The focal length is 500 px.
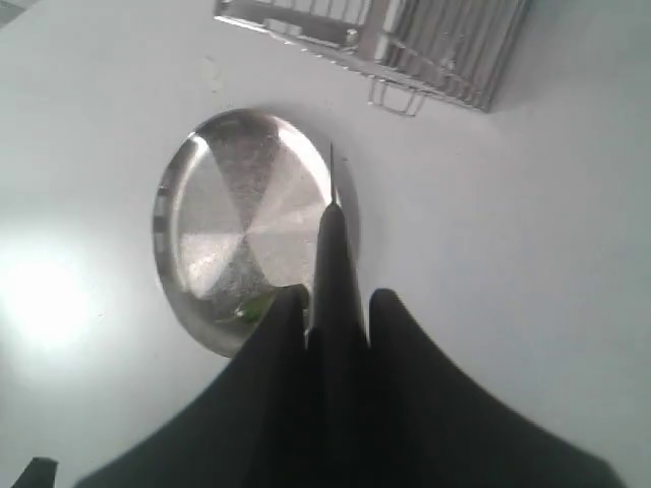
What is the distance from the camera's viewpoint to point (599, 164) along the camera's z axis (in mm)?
375

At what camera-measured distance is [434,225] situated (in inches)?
17.22

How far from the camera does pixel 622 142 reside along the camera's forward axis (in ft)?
1.213

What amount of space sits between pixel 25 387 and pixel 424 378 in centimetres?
81.5

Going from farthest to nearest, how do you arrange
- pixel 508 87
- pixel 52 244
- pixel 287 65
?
pixel 52 244, pixel 287 65, pixel 508 87

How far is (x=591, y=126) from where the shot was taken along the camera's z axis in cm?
38.2

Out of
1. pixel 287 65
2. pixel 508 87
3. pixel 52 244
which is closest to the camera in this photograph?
pixel 508 87

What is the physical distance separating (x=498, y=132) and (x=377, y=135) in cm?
11.1

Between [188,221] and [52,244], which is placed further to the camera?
[52,244]

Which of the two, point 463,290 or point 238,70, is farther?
point 238,70

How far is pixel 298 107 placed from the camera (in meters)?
0.529

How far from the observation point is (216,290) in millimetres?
557

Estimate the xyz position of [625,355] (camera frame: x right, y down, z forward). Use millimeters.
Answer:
(209, 93, 352)

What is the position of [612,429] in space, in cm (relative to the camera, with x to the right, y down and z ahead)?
(19.9, 14.4, 34.9)

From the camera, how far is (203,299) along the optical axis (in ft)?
1.851

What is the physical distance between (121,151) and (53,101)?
20.3cm

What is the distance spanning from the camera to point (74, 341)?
68.3 centimetres

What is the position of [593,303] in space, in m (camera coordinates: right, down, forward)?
(0.195, 0.059, 0.366)

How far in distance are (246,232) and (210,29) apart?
26.1 centimetres

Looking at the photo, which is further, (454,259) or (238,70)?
(238,70)

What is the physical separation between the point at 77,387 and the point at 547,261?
0.601 meters

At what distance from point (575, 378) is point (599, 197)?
5.24 inches

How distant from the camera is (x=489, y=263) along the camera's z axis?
1.343 ft
